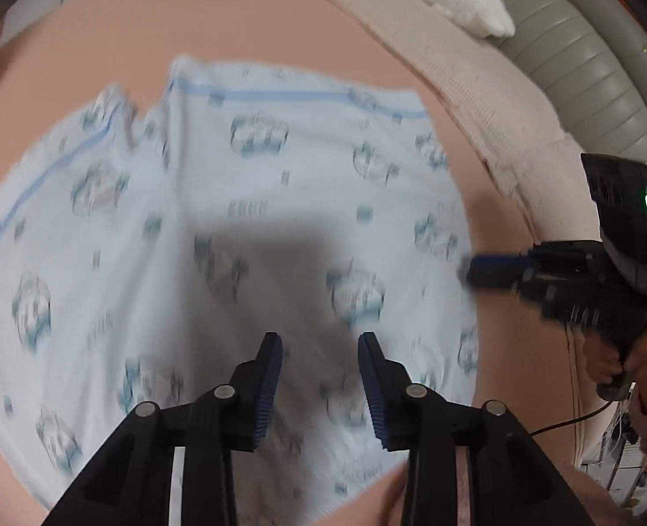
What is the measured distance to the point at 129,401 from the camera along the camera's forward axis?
0.108 metres

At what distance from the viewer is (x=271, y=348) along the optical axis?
0.361 feet

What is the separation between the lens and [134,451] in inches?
1.86

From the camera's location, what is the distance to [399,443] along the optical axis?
68mm

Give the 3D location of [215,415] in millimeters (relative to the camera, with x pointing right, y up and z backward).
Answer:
(-32, -45, -67)

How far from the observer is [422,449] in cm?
5.5

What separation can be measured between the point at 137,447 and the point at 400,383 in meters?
0.089

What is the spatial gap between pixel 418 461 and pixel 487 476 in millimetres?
21

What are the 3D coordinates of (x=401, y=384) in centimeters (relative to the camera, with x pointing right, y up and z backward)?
(2.8, -4.3, -8.6)

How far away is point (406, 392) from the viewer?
3.12 inches

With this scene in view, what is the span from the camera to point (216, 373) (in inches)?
5.16

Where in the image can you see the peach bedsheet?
[192,27]

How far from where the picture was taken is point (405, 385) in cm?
8.6
